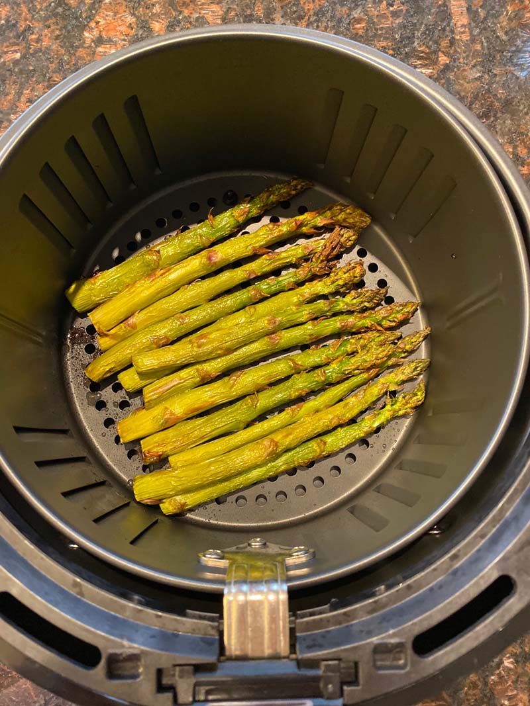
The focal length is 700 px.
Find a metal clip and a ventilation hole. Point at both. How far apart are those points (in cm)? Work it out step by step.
Metal clip: pixel (256, 596), depth ~ 26.3 cm
Ventilation hole: pixel (464, 617), depth ~ 27.7 cm
Offset in the image plane ~ 8.3 cm
Depth offset = 27.7 - 26.3 = 1.4 cm
Distance = sqrt(offset in the image plane**2 + depth offset**2) = sqrt(8.3**2 + 1.4**2) = 8.4 cm
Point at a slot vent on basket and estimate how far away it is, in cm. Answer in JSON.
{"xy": [142, 133], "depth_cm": 36.1}
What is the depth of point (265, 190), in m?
0.393
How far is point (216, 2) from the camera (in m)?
0.395
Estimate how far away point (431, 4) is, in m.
0.393
